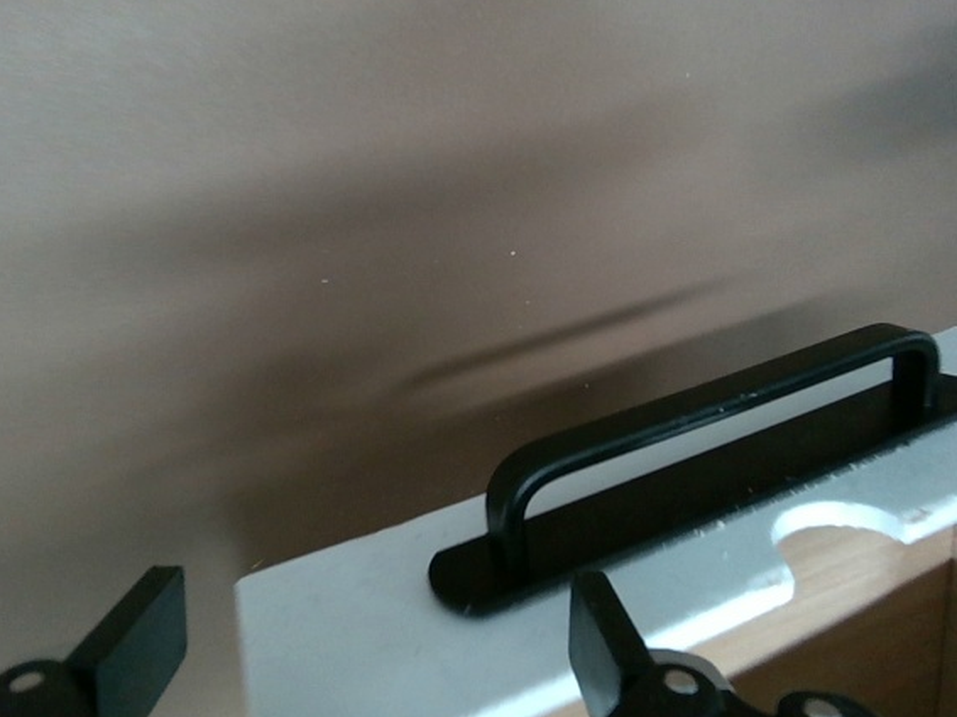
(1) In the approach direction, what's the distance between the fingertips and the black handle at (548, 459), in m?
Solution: About 0.030 m
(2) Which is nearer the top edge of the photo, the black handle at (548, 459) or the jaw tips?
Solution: The black handle at (548, 459)
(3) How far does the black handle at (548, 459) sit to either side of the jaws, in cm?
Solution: Right 4.8 cm
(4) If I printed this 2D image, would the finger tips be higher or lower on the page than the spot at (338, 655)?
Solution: Higher
